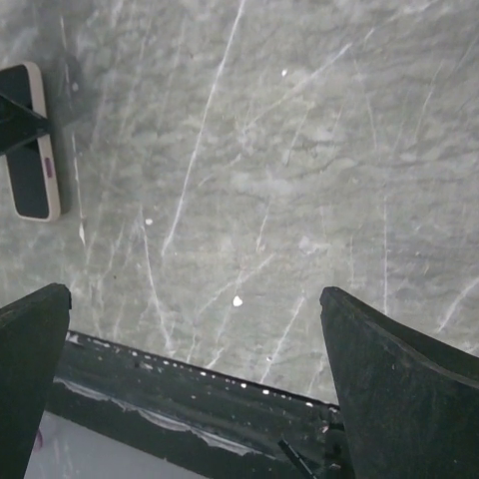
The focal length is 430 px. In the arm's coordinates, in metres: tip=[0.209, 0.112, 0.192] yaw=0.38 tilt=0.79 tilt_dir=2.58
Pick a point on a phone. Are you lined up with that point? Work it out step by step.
Phone: at (17, 80)
Where the gripper would land if it went straight down: (338, 205)
Error right in the image: about -0.305 m
Error up in the image: about 0.096 m
Image right, in the arm's axes = (cos(yaw), sin(yaw)) = (cos(0.38), sin(0.38)) = (0.929, 0.371)
Image up, in the arm's axes = (-sin(yaw), cos(yaw)) = (-0.371, 0.929)
Move = error right * image right + error up * image up = -0.305 * (0.929, 0.371) + 0.096 * (-0.371, 0.929) = (-0.319, -0.024) m
Goal = tip + move = (0.209, 0.112) + (-0.319, -0.024) = (-0.110, 0.088) m
Length of the move = sqrt((-0.319)^2 + (-0.024)^2) = 0.320 m
Lined up (within 0.02 m)? 0.320 >= 0.02, so no
